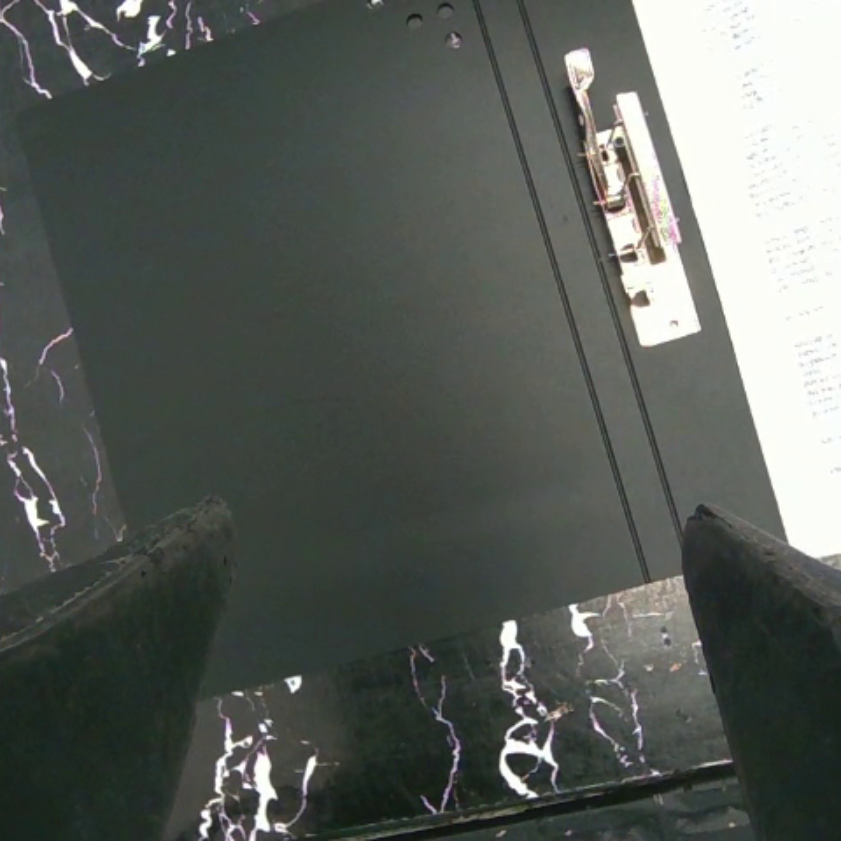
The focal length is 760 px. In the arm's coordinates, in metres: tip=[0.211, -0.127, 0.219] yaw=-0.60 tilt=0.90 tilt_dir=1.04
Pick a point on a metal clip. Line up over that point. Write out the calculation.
Metal clip: at (633, 202)
Where the gripper would land: (500, 477)
Gap right in the image ≈ 0.060 m
Gap up in the image ≈ 0.123 m
Image right, in the arm's axes = (cos(yaw), sin(yaw)) = (cos(-0.60), sin(-0.60)) = (0.825, -0.565)
Image up, in the arm's axes = (-sin(yaw), cos(yaw)) = (0.565, 0.825)
Move = gap right × image right + gap up × image up = 0.060 × (0.825, -0.565) + 0.123 × (0.565, 0.825) = (0.119, 0.068) m
Goal = tip + move = (0.211, -0.127) + (0.119, 0.068) = (0.330, -0.059) m
Distance to move = √(0.119² + 0.068²) = 0.137 m
Lined up before the move (within 0.02 m)? 0.137 ≥ 0.02, so no
